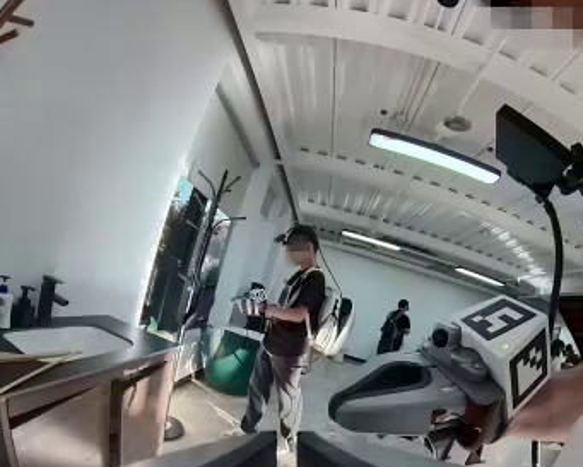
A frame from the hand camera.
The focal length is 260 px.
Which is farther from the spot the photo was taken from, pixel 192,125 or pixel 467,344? Pixel 192,125 lies farther out.
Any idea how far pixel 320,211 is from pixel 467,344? Around 4.14 m.
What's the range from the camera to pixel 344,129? Pixel 344,129 sits about 2.58 m away.
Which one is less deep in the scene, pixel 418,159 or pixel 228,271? That's pixel 418,159.
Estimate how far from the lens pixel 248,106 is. Maybe 2.31 m.
